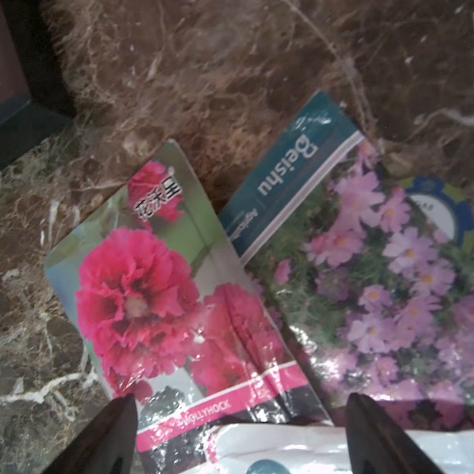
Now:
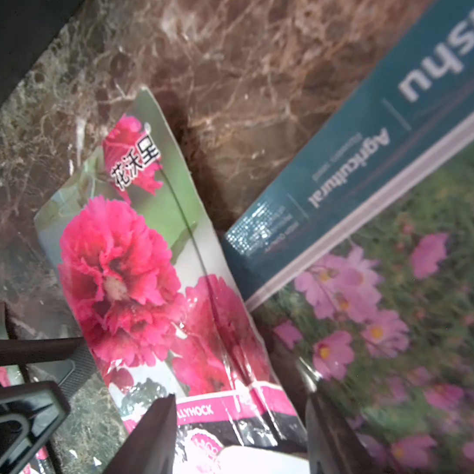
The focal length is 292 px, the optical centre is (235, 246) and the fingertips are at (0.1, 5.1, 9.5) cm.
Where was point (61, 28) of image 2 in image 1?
[42, 139]
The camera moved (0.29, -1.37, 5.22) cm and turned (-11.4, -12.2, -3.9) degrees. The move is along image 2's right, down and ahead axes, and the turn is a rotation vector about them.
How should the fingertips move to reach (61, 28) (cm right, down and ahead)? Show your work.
Match in image 1: (42, 139)
Lens distortion: small
Without the rotation = (42, 139) rotated by (11.4, 12.2, 3.9) degrees = (117, 72)
Disparity in x = 117 - 61 = 56 px
Pixels from centre = 117 - 235 = -118 px
Depth = (focal length * move right - pixels from centre * move ahead) / disparity = (292 * 0.29 - (-118) * 5.22) / 56 = (84.68 - (-615.96)) / 56 = 700.64 / 56 = 12.5 cm
Right of the camera ~ -7.5 cm
Down from the camera ~ -8.7 cm
From the fingertips = (right, down, depth) - fingertips = (-7.5, -8.7, 12.5) - (0.1, 5.1, 9.5) = (-7.6, -13.8, 3.0) cm
Would closing now pinch that exact spot? no
